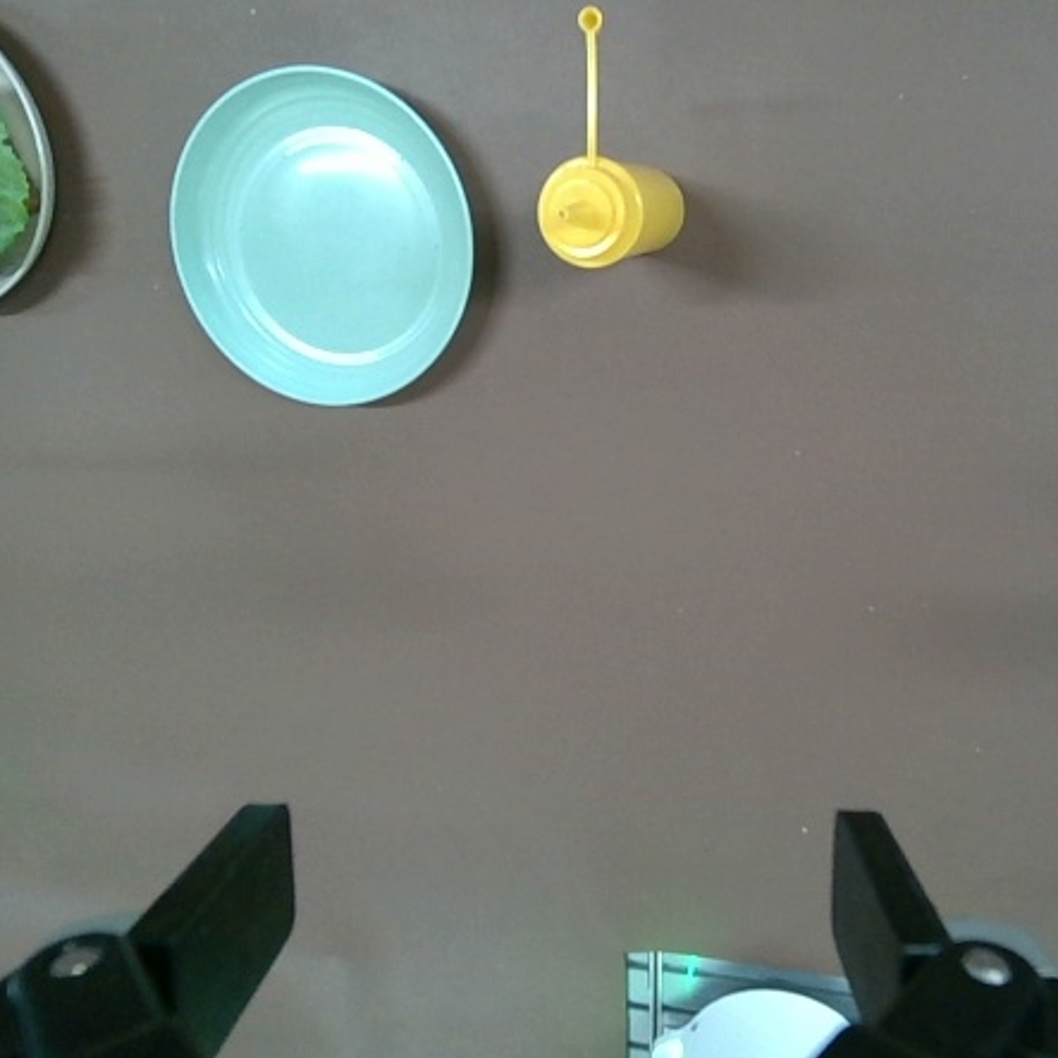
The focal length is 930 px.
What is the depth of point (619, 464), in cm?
58.3
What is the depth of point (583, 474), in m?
0.589
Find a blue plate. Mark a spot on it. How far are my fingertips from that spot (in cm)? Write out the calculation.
Where the fingertips would meet: at (570, 830), depth ≈ 16.4 cm
Blue plate: at (321, 216), depth ≈ 57.1 cm
Forward = object depth − fingertip depth = 57.1 − 16.4 = 40.7 cm
Right of the fingertips ≈ -18.2 cm
Down from the fingertips ≈ -23.2 cm
Distance = √(forward² + right² + down²) = √(40.7² + (-18.2)² + (-23.2)²) = 50.3 cm
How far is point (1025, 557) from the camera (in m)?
0.548
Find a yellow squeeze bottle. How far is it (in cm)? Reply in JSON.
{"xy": [607, 213], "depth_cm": 39.8}
